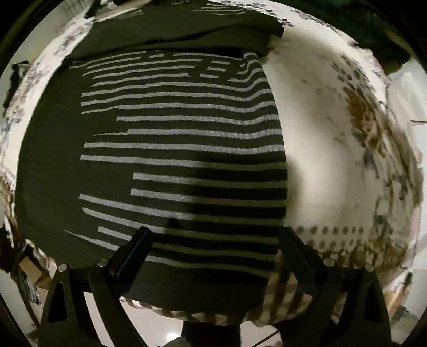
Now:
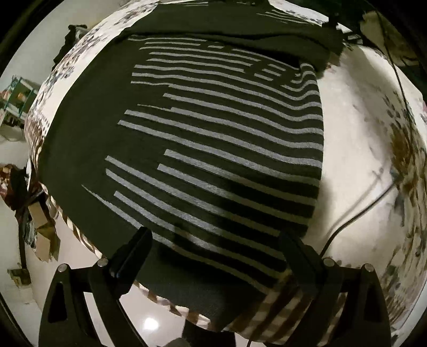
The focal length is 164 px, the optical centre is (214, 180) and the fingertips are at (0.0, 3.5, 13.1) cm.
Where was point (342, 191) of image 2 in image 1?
[310, 166]
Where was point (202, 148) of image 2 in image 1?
[166, 163]
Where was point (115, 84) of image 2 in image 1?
[67, 119]
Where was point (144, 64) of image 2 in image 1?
[91, 91]
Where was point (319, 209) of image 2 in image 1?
[292, 188]
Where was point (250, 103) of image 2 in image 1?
[201, 106]
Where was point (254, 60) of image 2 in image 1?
[198, 61]
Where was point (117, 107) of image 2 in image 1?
[75, 143]
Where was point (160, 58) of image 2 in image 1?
[104, 81]
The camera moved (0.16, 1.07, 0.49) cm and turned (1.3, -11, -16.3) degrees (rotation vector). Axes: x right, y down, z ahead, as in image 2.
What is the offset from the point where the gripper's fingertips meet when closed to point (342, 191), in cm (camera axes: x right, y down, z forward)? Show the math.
Same point in image 1: (310, 166)
Lens distortion: too large to triangulate
Estimated depth: about 13.9 cm
Right of the camera: about 14.0 cm
Down from the camera: about 1.1 cm
From the fingertips = (right, down, depth) - fingertips = (14.0, 1.1, 13.9) - (0.0, 3.5, 13.1) = (14.0, -2.4, 0.8) cm
Between the fingers? no
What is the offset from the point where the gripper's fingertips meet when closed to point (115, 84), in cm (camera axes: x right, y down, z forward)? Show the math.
Same point in image 1: (67, 119)
Lens distortion: too large to triangulate
Estimated depth: about 19.7 cm
Right of the camera: about -16.3 cm
Down from the camera: about -15.8 cm
From the fingertips = (right, down, depth) - fingertips = (-16.3, -15.8, 19.7) - (0.0, 3.5, 13.1) = (-16.3, -19.3, 6.6) cm
Between the fingers? no
